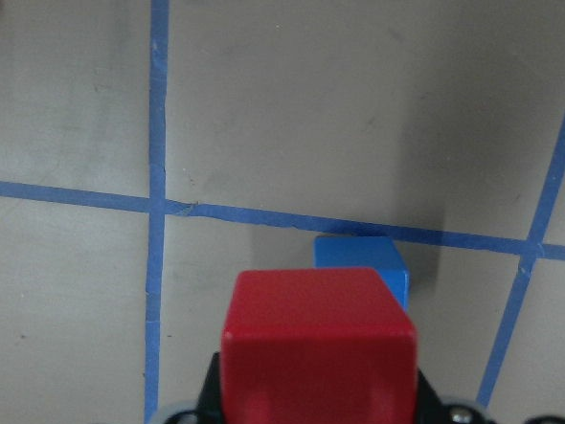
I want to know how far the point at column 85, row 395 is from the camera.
32.7 cm.
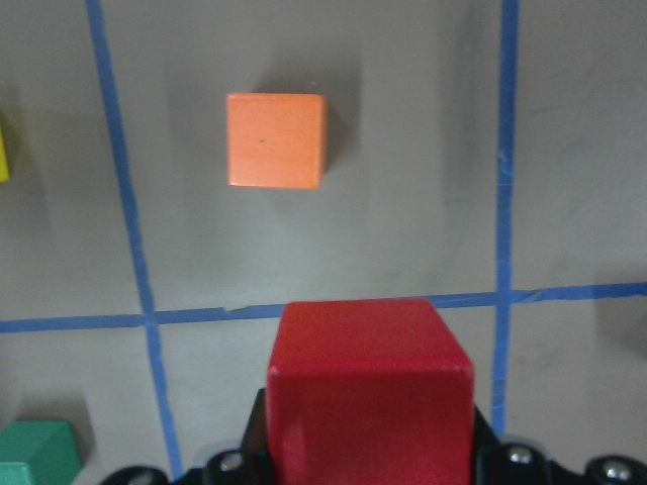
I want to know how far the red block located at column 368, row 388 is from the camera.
11.7 cm.
